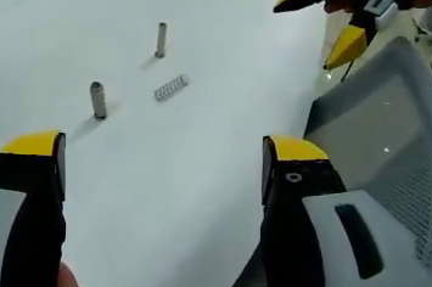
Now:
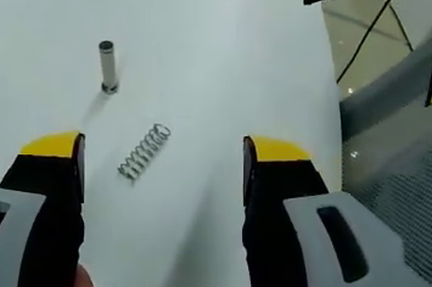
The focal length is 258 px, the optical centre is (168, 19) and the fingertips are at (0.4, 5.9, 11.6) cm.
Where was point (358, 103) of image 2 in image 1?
[324, 100]
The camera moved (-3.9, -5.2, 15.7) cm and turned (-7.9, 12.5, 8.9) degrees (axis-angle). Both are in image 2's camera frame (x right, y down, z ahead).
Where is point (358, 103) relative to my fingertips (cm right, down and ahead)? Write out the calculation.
In image 1: (324, 100)
Lens distortion: too large to triangulate
Depth by eye ~ 21.8 cm
Right of the camera ~ 21.0 cm
Down from the camera ~ 9.3 cm
From the fingertips = (right, down, depth) - fingertips = (21.0, 9.3, 21.8) - (0.4, 5.9, 11.6) = (20.6, 3.4, 10.2) cm
Between the fingers? no
